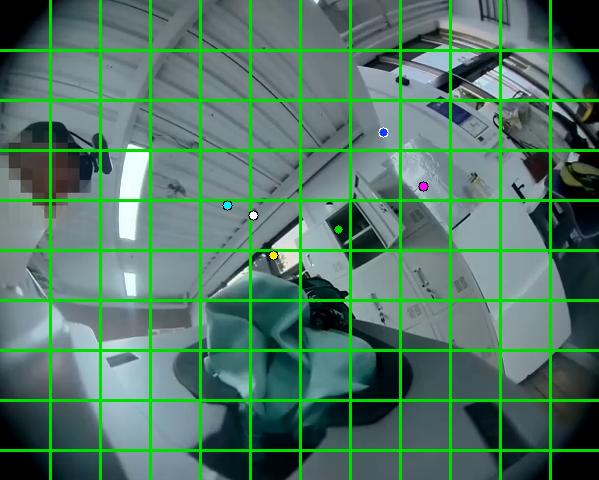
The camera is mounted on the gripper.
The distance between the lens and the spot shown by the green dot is 1.3 meters.
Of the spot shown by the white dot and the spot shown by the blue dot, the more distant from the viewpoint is the spot shown by the white dot.
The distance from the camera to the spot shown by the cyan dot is 2.0 meters.
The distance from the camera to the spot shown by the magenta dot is 0.8 meters.
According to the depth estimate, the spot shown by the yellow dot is 2.5 meters from the camera.
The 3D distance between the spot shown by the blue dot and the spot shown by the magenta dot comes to 1.1 meters.
